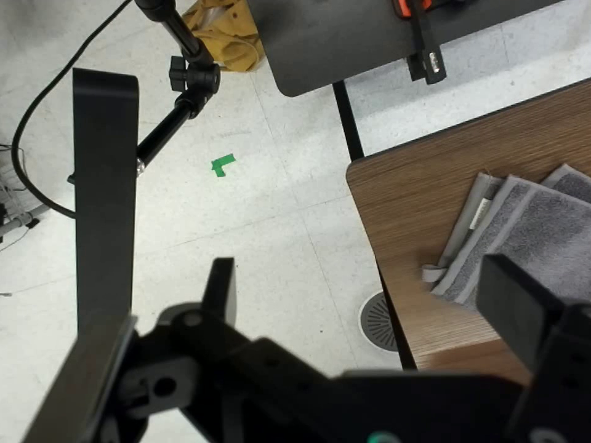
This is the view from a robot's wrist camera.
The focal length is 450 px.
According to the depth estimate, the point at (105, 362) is 9.5 cm from the camera.
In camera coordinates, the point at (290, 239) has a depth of 143.7 cm.
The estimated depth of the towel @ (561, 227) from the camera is 51.9 cm.
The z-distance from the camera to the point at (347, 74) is 53.3 cm.
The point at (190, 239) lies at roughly 148.6 cm from the camera.
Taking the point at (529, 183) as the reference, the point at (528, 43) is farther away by 65.4 cm.
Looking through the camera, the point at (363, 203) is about 56.6 cm away.
